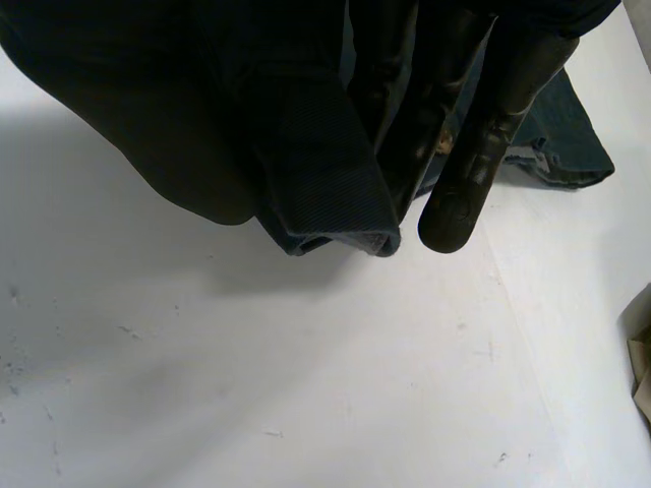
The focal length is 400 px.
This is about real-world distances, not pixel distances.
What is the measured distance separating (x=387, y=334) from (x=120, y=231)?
0.12 m

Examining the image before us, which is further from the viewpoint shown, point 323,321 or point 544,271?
point 544,271

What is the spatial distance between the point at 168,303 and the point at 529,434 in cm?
21.0

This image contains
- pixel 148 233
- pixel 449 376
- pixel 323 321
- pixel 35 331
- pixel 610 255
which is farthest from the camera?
pixel 610 255

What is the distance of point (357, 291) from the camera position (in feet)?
0.58

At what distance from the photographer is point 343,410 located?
160 millimetres

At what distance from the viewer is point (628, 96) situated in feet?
1.56

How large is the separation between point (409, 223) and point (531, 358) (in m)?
0.12

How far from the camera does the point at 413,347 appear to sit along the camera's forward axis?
18.9 centimetres

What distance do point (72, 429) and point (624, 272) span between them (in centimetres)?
41.0

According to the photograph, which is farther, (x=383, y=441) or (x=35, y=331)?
(x=383, y=441)

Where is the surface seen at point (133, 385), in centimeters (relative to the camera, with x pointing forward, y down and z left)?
(12.2, 4.5, 5.8)

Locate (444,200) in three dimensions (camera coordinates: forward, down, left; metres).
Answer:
(0.121, -0.012, -0.037)

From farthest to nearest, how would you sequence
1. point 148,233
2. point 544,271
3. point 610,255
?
point 610,255, point 544,271, point 148,233

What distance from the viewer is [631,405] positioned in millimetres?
299

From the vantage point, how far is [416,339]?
0.19 metres

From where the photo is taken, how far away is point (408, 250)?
202mm

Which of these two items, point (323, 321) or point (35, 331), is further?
point (323, 321)

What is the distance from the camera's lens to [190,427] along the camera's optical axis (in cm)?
12.8

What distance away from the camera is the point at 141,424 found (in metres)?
0.12

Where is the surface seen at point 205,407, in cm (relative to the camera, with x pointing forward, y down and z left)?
(13.2, 5.5, 3.8)

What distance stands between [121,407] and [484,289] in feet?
0.63

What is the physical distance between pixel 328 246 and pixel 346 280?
0.02 metres
